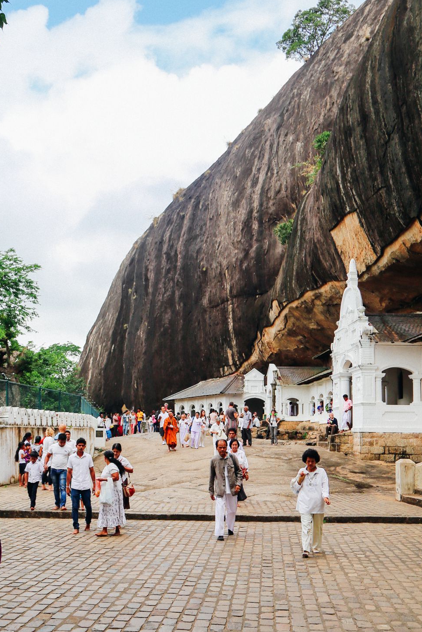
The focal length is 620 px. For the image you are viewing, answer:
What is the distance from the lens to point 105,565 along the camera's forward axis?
727 cm

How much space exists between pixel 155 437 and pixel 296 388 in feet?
31.8

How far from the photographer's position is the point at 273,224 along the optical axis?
4092 cm

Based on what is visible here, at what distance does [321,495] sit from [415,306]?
20.4 m

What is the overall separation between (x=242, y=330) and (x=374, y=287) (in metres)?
17.7

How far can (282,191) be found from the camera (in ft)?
131

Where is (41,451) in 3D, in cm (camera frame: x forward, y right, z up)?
(1449, -408, -328)

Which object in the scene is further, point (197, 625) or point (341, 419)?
point (341, 419)

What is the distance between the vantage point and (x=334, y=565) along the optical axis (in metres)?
7.44

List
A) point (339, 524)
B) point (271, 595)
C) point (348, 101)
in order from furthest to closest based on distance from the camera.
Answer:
point (348, 101)
point (339, 524)
point (271, 595)

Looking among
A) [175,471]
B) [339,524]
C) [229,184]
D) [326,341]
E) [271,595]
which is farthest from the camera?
[229,184]

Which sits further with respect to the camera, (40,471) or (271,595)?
(40,471)

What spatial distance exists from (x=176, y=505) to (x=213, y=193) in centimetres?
3750

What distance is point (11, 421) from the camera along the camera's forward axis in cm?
1674

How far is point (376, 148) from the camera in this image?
21.8 meters

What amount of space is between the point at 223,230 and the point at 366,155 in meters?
22.9

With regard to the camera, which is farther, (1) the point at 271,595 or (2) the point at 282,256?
(2) the point at 282,256

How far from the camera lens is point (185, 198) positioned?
171ft

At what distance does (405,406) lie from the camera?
2258 cm

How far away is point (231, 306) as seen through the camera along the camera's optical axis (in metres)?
43.6

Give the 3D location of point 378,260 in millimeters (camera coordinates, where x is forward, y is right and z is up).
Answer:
(24043, 6280, 2039)

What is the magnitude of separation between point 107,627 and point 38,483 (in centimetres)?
713

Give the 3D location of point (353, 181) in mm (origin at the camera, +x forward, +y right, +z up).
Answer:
(23646, 5185, 4847)
